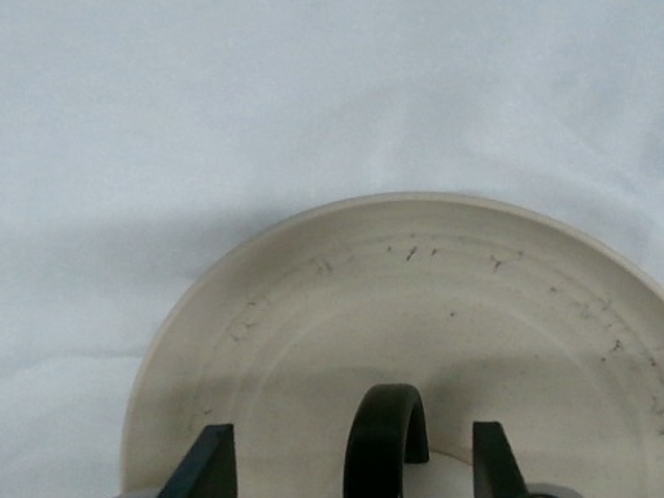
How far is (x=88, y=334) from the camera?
25.9 centimetres

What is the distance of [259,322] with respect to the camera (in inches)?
8.99

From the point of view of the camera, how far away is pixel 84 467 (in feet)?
0.876

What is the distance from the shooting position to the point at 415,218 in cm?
21.2

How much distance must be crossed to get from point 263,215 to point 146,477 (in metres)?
0.111

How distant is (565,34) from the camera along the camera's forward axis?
197 millimetres

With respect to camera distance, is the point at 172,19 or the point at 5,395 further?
the point at 5,395

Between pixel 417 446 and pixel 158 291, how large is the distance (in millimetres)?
119

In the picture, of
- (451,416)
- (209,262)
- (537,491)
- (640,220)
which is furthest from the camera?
(209,262)

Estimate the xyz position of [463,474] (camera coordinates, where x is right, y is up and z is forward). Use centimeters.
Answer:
(4.6, -7.8, 20.5)

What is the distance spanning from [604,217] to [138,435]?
0.191 metres

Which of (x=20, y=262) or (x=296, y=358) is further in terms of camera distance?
(x=20, y=262)

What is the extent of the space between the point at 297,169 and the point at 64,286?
113 millimetres

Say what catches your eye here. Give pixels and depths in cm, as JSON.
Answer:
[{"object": "gray plate", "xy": [514, 303], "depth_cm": 20.7}]

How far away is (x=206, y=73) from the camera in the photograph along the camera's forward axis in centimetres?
23.3

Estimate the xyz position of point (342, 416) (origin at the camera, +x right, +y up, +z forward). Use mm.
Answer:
(5, -63, 227)

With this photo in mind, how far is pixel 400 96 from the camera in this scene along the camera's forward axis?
0.215 metres

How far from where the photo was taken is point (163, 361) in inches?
9.18
